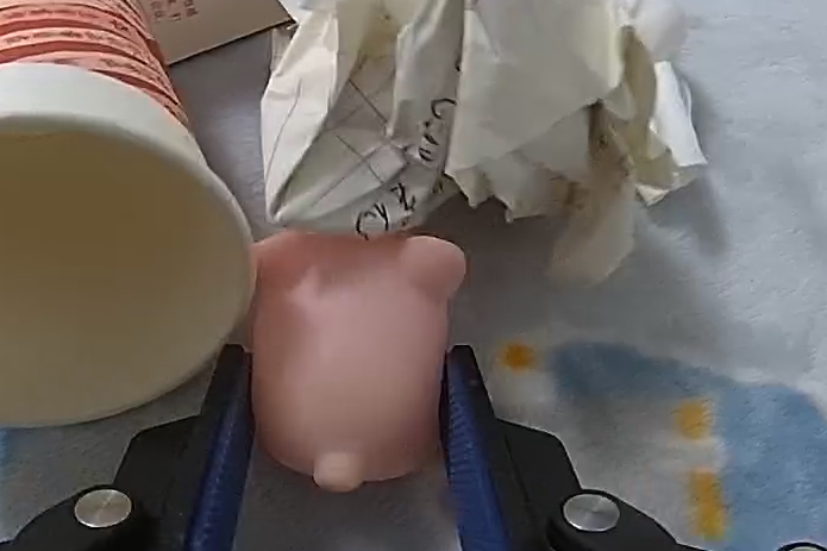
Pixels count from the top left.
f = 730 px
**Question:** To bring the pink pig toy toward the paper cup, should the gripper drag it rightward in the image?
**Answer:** No.

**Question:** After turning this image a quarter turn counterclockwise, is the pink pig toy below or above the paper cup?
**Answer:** Above.

